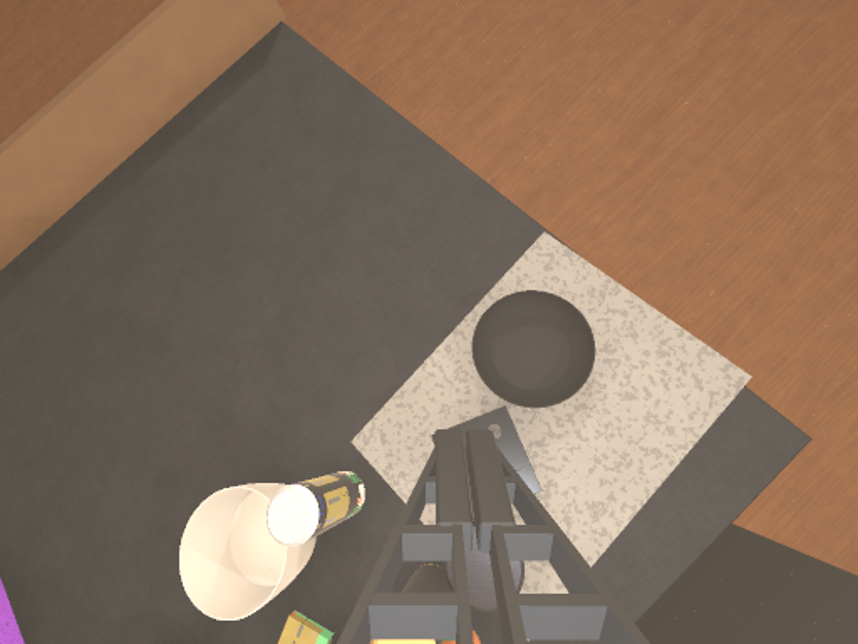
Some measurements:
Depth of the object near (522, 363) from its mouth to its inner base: 0.028 m
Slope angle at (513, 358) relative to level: 0°
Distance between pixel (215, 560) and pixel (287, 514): 0.191 m
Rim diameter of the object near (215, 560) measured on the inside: 0.124 m
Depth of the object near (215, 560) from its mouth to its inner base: 0.072 m
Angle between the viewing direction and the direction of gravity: 19°
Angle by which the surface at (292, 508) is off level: 0°
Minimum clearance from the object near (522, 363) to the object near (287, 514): 0.192 m
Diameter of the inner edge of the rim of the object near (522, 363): 0.139 m
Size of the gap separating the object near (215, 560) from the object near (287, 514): 0.014 m
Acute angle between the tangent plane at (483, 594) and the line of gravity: 90°
